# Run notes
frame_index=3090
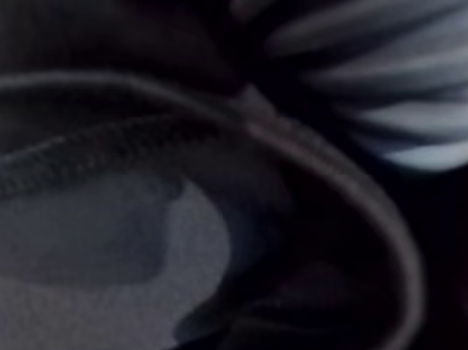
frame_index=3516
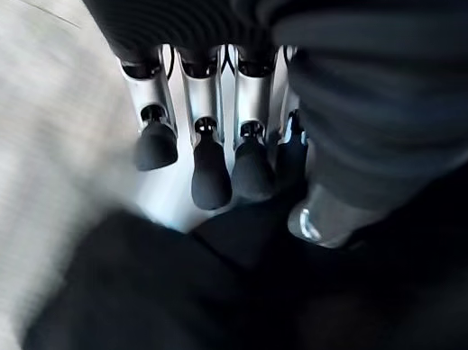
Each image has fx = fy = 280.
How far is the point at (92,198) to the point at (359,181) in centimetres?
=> 15.5 centimeters
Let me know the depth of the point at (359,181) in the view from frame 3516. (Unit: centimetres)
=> 6.6 centimeters
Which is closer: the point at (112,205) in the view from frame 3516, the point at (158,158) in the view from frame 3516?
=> the point at (158,158) in the view from frame 3516
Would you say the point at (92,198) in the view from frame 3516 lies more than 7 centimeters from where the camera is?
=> yes
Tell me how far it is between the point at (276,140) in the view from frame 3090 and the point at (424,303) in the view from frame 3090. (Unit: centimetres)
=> 5.1 centimeters
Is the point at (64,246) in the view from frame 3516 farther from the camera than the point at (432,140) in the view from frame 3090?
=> yes
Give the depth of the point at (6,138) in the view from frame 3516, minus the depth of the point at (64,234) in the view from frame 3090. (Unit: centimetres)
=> 8.9 centimeters
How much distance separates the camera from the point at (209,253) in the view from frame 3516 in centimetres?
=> 13.3 centimeters
